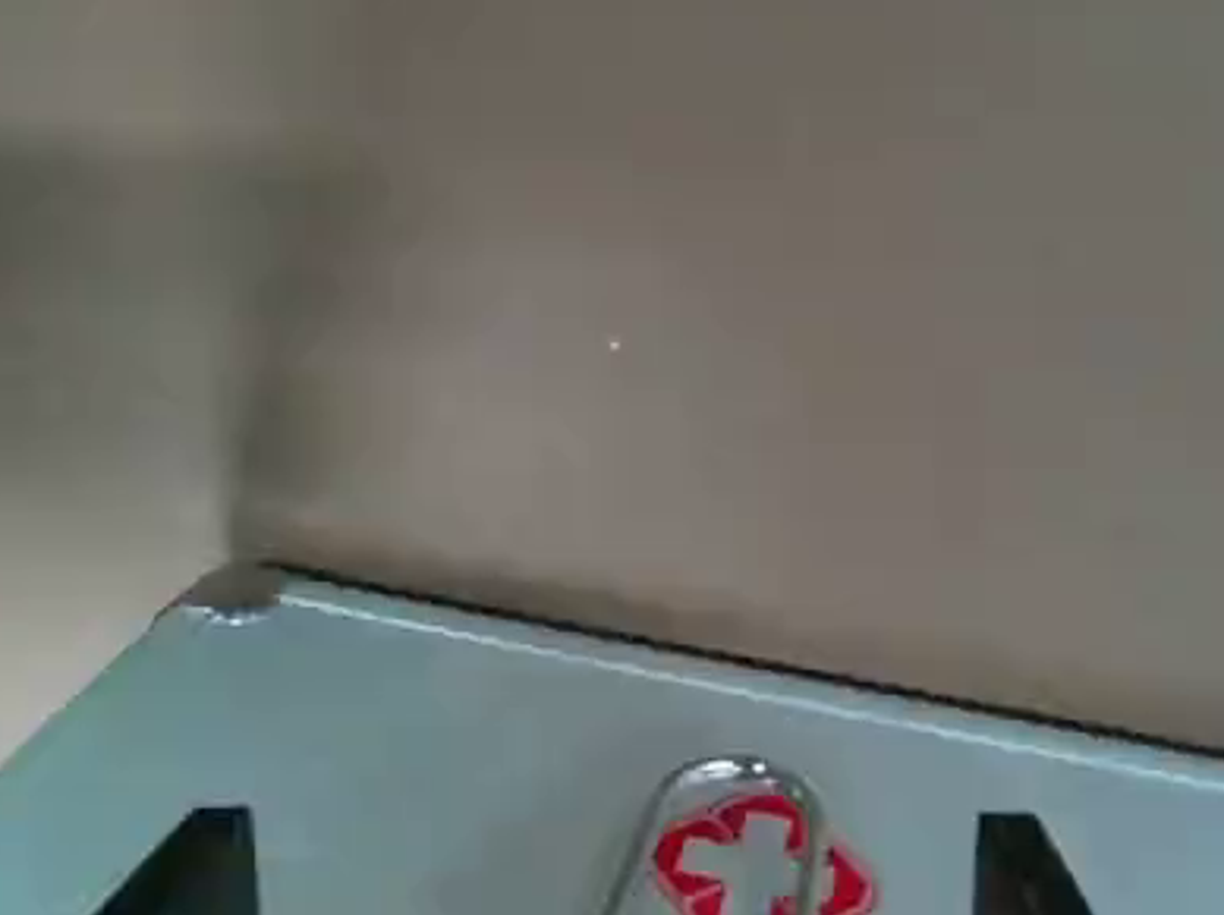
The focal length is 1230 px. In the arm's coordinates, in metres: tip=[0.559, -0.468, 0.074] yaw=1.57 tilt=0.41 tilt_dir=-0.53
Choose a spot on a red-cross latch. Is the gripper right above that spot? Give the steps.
Red-cross latch: pixel (741, 872)
Going straight down, the gripper lands at: (739, 522)
Offset right in the image ~ 0.011 m
Offset up in the image ~ -0.026 m
Image right, in the arm's axes = (cos(yaw), sin(yaw)) = (cos(1.57), sin(1.57)) = (0.001, 1.000)
Image up, in the arm's axes = (-sin(yaw), cos(yaw)) = (-1.000, 0.001)
Move = offset right * image right + offset up * image up = 0.011 * (0.001, 1.000) + (-0.026) * (-1.000, 0.001) = (0.026, 0.011) m
Goal = tip + move = (0.559, -0.468) + (0.026, 0.011) = (0.585, -0.457) m
Length of the move = sqrt(0.026**2 + 0.011**2) = 0.028 m
Lined up (within 0.02 m)? 0.028 >= 0.02, so no
